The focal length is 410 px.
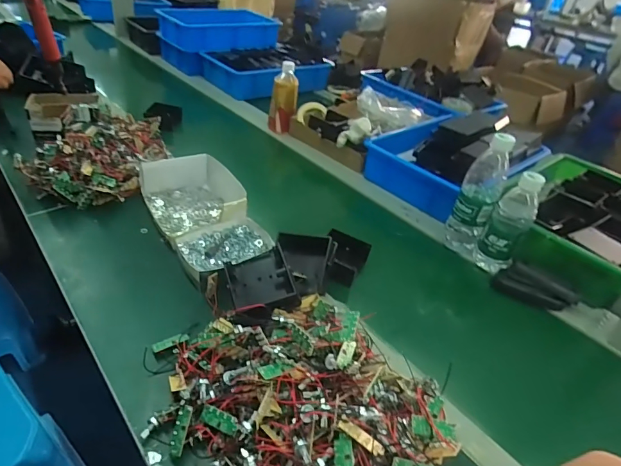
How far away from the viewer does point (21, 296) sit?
1.285m

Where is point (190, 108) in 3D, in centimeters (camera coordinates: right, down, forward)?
(-48.2, -49.7, 157.8)

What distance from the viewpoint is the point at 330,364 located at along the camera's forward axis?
450 mm

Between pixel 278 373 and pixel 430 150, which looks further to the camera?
pixel 430 150

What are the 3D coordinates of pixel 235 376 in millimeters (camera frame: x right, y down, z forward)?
(-90, 169, 473)

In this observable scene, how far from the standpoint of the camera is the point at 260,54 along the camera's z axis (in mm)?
1483

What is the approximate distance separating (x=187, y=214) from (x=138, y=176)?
13.2 centimetres

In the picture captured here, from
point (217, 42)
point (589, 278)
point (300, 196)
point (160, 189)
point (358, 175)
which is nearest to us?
point (589, 278)

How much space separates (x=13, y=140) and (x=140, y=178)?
45.8 cm

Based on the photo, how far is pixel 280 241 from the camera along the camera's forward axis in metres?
0.627

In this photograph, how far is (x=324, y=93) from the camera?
151.2 centimetres

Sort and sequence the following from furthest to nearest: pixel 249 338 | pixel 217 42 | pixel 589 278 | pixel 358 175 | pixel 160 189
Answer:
pixel 217 42
pixel 358 175
pixel 160 189
pixel 589 278
pixel 249 338

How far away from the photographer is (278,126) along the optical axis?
1154mm

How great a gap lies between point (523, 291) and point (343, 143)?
0.524 meters

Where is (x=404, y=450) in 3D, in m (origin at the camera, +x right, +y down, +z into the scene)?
(0.087, 0.205, 0.394)

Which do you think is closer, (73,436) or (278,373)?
(278,373)

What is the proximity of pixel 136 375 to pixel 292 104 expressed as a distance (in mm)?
840

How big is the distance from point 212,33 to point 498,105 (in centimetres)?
99.7

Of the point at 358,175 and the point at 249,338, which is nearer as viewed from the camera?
the point at 249,338

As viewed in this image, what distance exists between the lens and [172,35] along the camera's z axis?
4.843 ft

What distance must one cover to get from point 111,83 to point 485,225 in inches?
94.40

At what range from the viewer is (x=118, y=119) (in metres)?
1.008

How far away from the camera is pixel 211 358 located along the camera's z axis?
514 mm
